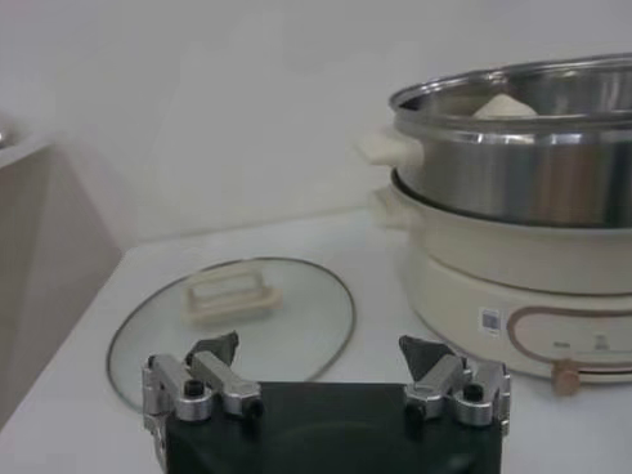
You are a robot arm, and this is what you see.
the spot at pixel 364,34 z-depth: 612 millimeters
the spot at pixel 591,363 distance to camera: 320 millimeters
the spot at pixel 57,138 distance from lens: 646 millimeters
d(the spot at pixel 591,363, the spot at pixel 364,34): 504 millimeters
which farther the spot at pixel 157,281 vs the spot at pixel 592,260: the spot at pixel 157,281
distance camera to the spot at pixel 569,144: 256 millimeters
